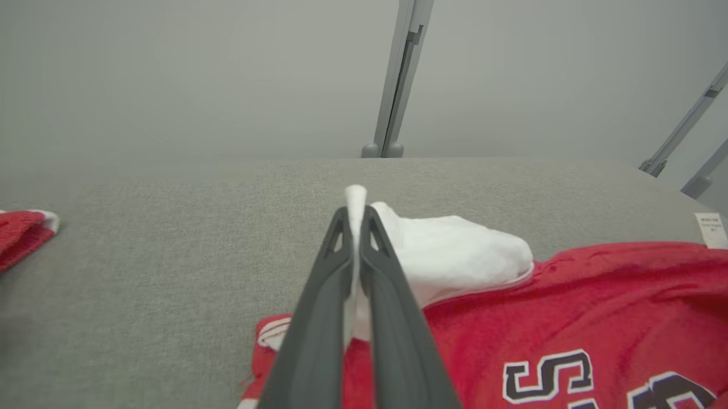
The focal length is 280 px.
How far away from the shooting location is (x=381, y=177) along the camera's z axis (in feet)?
1.099

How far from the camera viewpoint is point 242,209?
0.256 meters

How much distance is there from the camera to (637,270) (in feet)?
0.696

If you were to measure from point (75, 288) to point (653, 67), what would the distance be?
1209mm

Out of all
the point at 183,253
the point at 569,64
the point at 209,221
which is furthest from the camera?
the point at 569,64

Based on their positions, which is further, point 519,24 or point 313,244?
point 519,24

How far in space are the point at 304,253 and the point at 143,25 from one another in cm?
48.9

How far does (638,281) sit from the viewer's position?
0.218 meters

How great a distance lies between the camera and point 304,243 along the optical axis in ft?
0.756

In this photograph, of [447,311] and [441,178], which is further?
[441,178]

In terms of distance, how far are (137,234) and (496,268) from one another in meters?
0.260

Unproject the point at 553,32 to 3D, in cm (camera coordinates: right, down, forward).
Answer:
(42.5, -37.0, 60.2)

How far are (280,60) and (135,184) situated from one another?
0.346 metres

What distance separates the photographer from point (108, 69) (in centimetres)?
44.8

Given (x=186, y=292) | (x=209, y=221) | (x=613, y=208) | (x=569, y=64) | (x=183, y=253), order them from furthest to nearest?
(x=569, y=64)
(x=613, y=208)
(x=209, y=221)
(x=183, y=253)
(x=186, y=292)

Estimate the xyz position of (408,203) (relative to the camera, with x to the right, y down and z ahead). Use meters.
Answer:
(0.048, 0.006, 0.296)

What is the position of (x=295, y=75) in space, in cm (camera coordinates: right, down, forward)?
(-13.0, -23.5, 53.1)

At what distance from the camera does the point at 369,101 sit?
601 mm

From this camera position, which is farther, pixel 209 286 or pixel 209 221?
pixel 209 221

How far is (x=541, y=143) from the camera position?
0.806 metres

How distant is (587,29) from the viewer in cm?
61.3

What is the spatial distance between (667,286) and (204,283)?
36.3 cm

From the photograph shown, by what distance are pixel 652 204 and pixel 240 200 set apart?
548 mm
